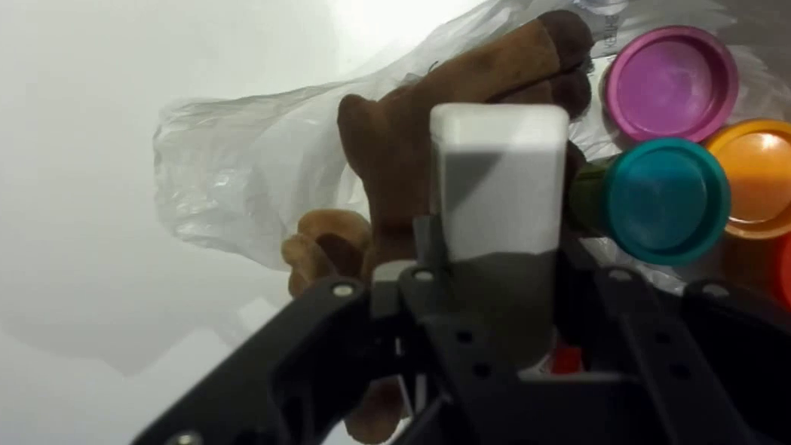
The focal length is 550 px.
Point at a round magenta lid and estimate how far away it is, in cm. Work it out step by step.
Location: (674, 78)
Opposite edges: (606, 82), (738, 84)
Size in pixels = √((738 - 606)² + (84 - 82)²) = 132 px
Real size ≈ 5.2 cm
Depth = focal length · real size / size in pixels = 550 · 5.2 / 132 = 21.7 cm
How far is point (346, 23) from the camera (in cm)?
30.5
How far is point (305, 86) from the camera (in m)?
0.315
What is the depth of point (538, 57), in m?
0.244
